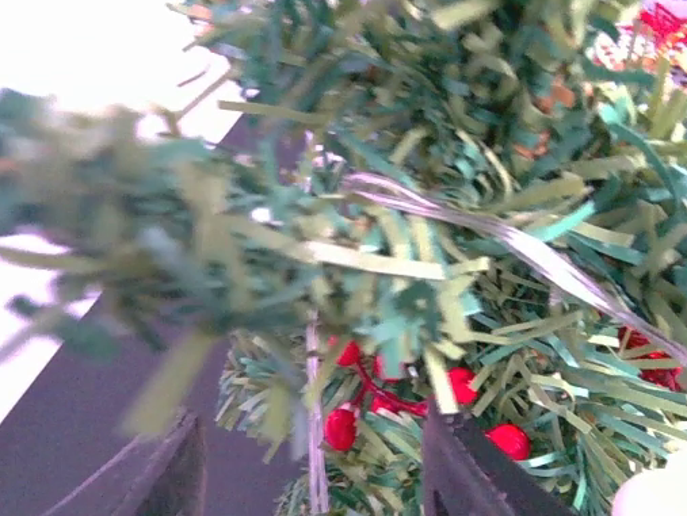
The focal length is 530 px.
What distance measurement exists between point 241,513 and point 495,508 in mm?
429

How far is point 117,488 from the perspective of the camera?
0.062 metres

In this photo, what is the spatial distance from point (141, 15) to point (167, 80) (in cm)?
7.4

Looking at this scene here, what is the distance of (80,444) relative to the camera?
0.512m

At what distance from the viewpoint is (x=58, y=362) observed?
22.47 inches

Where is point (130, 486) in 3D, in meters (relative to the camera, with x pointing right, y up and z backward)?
(-0.026, -0.028, -0.063)

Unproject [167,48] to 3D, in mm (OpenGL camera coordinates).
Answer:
(-194, 231, -571)

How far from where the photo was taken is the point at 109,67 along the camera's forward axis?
0.523m

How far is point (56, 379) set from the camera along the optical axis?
56.0 cm

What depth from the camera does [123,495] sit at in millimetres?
61

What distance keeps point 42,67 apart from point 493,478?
1.763ft

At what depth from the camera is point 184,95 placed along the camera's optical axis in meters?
0.616

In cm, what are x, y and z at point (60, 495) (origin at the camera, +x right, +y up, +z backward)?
(-26.9, -22.5, -48.9)

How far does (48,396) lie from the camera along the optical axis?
552 millimetres

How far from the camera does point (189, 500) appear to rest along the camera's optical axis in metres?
0.088
